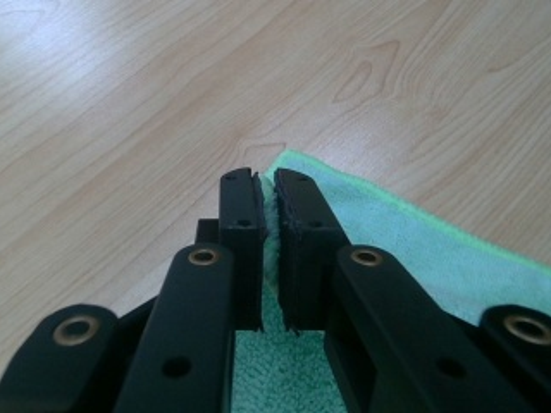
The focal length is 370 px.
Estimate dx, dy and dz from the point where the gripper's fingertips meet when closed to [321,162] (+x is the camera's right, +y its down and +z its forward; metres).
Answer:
(0.022, -0.027, 0.067)

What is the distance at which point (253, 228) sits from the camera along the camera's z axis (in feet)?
0.284

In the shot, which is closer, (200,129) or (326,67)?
(200,129)

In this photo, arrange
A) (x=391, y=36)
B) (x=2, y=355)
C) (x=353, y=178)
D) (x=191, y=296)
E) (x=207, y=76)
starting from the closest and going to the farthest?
(x=191, y=296), (x=2, y=355), (x=353, y=178), (x=207, y=76), (x=391, y=36)

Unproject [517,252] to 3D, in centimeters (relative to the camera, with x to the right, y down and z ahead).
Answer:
(10.3, 2.0, 17.1)

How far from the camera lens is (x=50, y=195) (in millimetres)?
163

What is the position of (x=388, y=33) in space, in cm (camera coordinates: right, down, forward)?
(6.4, -10.0, 22.1)

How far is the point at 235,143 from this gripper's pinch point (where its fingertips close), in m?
0.081

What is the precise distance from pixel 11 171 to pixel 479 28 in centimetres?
26.7

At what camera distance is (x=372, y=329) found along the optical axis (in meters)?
0.064

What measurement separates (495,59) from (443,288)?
142mm

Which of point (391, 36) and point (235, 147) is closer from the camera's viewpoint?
point (235, 147)

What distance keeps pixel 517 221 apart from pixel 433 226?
3.9cm

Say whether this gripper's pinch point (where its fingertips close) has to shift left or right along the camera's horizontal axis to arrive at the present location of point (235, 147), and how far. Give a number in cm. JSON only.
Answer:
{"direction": "left", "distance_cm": 1.9}

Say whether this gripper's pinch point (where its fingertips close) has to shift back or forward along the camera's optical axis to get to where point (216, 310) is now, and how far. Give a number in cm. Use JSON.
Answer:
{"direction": "back", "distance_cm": 5.0}

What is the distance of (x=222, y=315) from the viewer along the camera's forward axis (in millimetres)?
62

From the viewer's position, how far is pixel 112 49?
0.202 metres

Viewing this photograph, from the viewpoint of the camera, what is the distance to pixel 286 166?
0.581ft

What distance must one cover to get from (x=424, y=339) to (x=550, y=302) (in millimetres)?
128

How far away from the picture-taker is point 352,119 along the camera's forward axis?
194mm

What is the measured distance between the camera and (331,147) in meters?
0.186

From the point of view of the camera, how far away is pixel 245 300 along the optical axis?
86mm

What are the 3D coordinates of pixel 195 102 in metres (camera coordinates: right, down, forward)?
(-0.042, -0.054, 0.191)

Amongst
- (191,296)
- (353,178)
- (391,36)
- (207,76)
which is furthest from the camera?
(391,36)

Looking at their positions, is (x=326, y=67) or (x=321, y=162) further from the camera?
(x=326, y=67)

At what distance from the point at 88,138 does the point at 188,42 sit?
80 mm

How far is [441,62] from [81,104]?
196 mm
